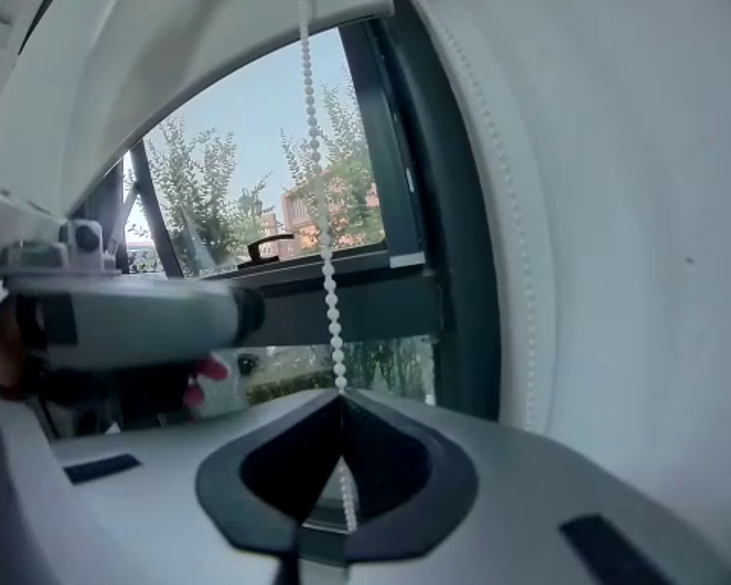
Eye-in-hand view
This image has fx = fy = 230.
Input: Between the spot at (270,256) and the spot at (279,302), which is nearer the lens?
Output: the spot at (279,302)
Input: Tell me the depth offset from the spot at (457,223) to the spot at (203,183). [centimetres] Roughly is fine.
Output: 28cm
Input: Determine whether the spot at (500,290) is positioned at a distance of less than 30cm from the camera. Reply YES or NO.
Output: YES
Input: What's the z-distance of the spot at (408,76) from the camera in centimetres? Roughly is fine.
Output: 15cm
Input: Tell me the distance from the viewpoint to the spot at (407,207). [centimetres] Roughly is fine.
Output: 20cm
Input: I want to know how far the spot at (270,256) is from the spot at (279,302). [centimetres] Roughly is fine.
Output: 29cm
